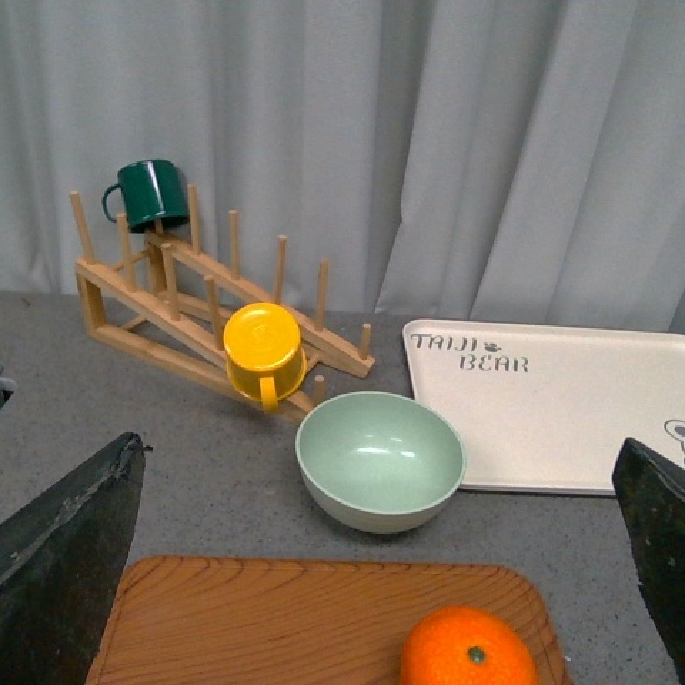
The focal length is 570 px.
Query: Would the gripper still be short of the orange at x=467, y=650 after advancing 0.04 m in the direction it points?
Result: Yes.
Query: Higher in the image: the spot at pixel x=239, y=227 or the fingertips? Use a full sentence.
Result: The spot at pixel x=239, y=227 is higher in the image.
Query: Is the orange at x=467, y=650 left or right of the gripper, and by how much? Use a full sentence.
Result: To line the gripper up with the orange at x=467, y=650, it needs to move 2.7 in right.
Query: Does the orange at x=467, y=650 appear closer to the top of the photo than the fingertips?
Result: No.
